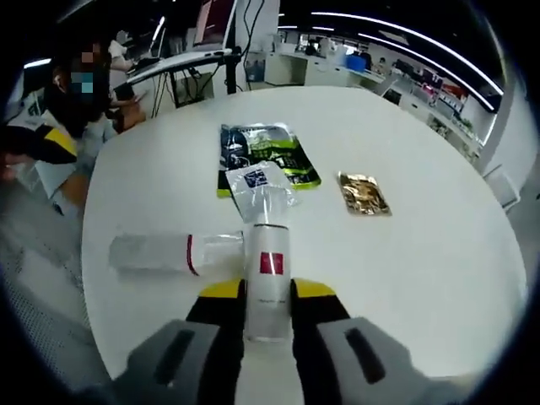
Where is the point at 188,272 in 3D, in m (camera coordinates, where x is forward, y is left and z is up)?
(0.128, 0.066, -0.059)

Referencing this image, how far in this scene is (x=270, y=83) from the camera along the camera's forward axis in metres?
3.047

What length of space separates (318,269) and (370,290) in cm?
5.4

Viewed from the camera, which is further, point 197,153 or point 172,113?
point 172,113

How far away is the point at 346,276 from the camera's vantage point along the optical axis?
0.132 m

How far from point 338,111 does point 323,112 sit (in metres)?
0.055

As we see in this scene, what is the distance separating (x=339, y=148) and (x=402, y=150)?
0.597 ft

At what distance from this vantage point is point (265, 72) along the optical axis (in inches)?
115.41

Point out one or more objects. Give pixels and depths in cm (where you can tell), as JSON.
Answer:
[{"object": "round white table", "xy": [430, 253]}, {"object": "dark green pack", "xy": [266, 152], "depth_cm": 23.3}, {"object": "gold sachet", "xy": [364, 194], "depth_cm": 19.6}, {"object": "red label", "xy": [271, 262], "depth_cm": 11.0}, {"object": "clear bottle", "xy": [160, 251]}, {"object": "small clear sachet", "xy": [256, 184]}]

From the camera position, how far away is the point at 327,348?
0.145 feet

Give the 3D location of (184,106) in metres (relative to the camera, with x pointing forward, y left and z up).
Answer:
(0.368, 0.215, 0.241)

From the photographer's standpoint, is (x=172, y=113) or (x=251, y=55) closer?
(x=172, y=113)

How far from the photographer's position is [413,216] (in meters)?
0.178

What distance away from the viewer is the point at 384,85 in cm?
132.4

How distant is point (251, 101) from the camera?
0.382 meters

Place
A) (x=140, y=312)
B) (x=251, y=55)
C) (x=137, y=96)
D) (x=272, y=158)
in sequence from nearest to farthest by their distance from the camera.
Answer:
1. (x=140, y=312)
2. (x=272, y=158)
3. (x=137, y=96)
4. (x=251, y=55)

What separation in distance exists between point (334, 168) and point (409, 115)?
0.779 metres

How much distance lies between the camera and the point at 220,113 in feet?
1.080
